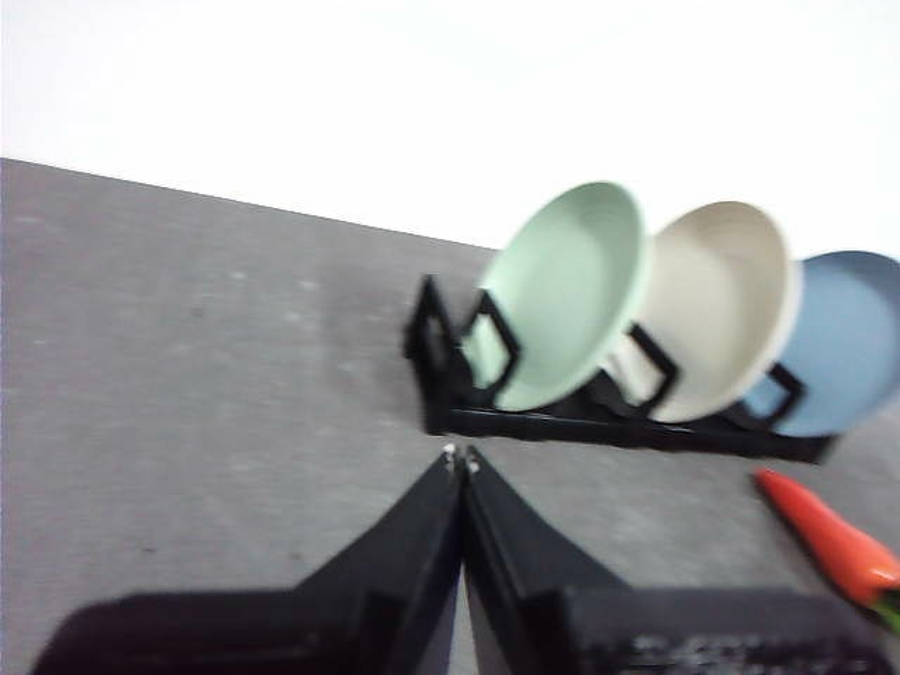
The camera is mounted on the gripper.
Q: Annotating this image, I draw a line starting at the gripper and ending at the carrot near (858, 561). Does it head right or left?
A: right
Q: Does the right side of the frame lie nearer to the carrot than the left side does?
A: yes
